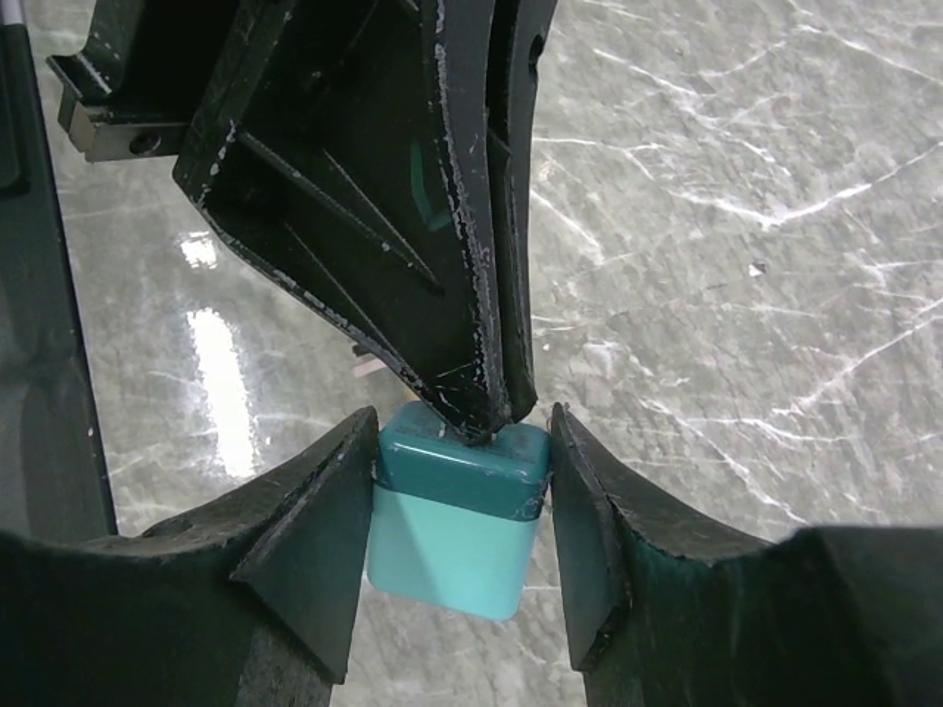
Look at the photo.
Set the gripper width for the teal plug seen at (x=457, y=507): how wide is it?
3.9 centimetres.
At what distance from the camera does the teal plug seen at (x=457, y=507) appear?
13.4 centimetres.
